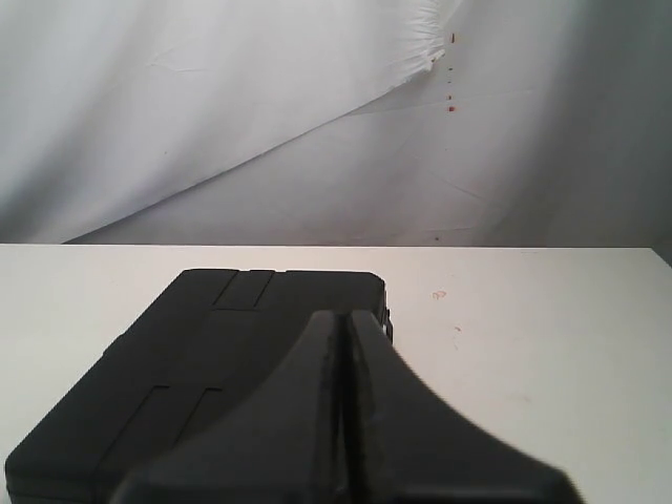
**Question:** Which of the surface at column 206, row 261 and the surface at column 203, row 165 is the camera farther from? Answer in a sentence.
**Answer:** The more distant is the surface at column 203, row 165.

**Question:** Which of the surface at column 134, row 284 and the surface at column 667, row 116 is the camera farther from? Tell me briefly.
**Answer:** Looks like the surface at column 667, row 116.

**Question:** please estimate depth for the surface at column 25, row 376
Tell me briefly.
**Answer:** Estimated at 48.3 centimetres.

**Question:** What's the distance from my viewpoint to the surface at column 153, row 181? Answer in a sentence.
**Answer:** The depth is 101.6 centimetres.

**Question:** So how far is the surface at column 563, row 450 from the surface at column 25, row 376? Answer in a sentence.
**Answer:** I get 46.4 centimetres.

**Question:** How far off is the surface at column 206, row 261 from the surface at column 667, row 116? Tell me briefly.
**Answer:** Around 78.2 centimetres.

**Question:** i need the depth for the surface at column 563, row 450
Answer in a sentence.
**Answer:** It's about 38.0 centimetres away.

**Question:** Distance from the surface at column 134, row 284 to the surface at column 203, row 165? Answer in a sentence.
**Answer:** It comes to 39.5 centimetres.

